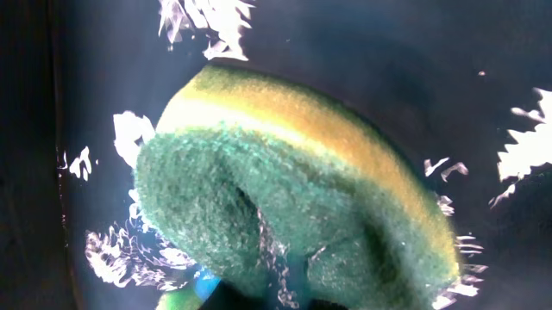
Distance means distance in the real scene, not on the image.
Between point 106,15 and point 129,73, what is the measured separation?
1.4 centimetres

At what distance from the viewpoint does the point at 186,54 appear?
0.071m

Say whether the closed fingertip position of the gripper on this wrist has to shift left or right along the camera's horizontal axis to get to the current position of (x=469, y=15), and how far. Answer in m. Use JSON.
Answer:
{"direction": "right", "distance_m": 0.041}

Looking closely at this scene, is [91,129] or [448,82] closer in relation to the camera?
[448,82]

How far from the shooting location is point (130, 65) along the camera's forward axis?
74mm

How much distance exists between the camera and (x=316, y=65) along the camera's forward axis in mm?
67

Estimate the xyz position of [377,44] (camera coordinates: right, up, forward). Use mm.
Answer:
(23, 25, 63)

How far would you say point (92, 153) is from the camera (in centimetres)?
8.7

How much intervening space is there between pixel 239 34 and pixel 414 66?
1.63 inches

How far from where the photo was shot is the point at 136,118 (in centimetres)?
8.0

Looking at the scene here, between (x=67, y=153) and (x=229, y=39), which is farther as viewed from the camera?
(x=67, y=153)

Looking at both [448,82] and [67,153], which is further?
[67,153]

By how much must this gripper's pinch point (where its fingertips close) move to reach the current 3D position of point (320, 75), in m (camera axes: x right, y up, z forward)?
(0.012, 0.053, -0.027)

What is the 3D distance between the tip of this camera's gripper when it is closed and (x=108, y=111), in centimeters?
6.8

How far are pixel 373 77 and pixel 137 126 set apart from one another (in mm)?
66

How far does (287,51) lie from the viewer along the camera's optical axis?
6.7 cm

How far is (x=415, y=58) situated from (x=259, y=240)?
0.194 ft

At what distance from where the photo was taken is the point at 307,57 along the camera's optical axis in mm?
67

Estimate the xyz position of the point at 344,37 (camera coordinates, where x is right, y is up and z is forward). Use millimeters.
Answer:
(15, 27, 63)

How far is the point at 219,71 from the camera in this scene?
0.073 m

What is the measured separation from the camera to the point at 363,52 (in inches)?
2.52

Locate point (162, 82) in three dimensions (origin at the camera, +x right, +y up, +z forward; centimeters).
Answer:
(-3.0, 2.0, 7.5)

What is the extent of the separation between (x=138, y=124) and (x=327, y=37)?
0.057 metres
